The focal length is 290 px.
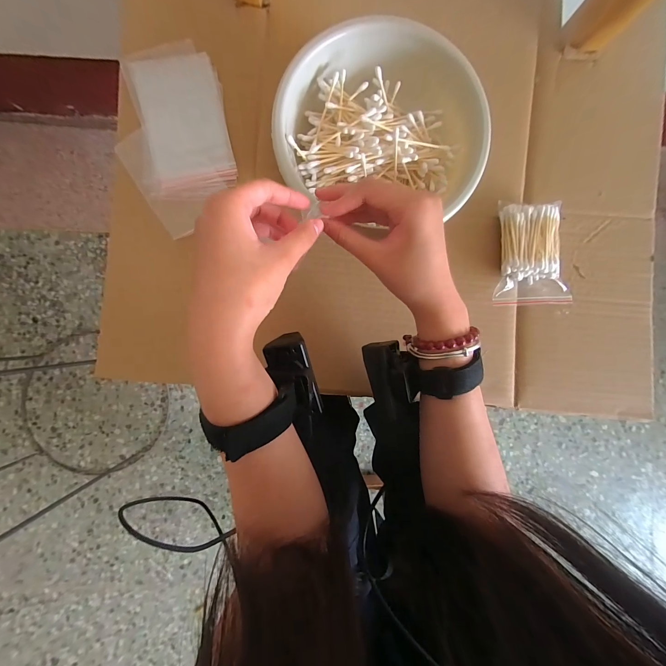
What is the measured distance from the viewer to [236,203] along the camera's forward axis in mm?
171

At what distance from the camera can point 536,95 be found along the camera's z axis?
336 mm

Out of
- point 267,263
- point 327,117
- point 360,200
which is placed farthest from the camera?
point 327,117

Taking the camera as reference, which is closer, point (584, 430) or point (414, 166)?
point (414, 166)

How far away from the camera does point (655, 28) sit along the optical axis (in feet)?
1.041

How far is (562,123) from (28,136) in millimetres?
1144

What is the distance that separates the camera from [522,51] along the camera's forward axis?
1.095 ft

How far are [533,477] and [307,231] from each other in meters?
0.923

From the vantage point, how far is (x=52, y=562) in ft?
2.419

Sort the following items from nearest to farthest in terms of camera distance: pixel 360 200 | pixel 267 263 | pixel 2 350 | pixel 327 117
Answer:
pixel 267 263 → pixel 360 200 → pixel 327 117 → pixel 2 350

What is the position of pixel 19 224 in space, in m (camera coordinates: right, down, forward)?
(-0.802, -0.276, 0.749)

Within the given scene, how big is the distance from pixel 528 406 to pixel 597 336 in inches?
4.44

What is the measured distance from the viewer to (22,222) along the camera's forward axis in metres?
0.751

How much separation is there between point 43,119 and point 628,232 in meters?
1.240

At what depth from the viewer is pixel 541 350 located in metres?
0.321

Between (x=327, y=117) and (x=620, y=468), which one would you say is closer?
(x=327, y=117)

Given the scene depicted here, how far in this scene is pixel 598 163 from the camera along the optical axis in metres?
0.328

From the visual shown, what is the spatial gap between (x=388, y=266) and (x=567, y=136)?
0.310 metres

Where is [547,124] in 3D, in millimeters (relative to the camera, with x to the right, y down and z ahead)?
(249, -242, 335)

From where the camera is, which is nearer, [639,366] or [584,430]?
[639,366]

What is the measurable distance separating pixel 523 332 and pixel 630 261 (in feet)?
0.468

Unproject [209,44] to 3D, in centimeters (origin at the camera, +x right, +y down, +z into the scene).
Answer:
(-13.2, -30.8, 31.3)

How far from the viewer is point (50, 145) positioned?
755 mm
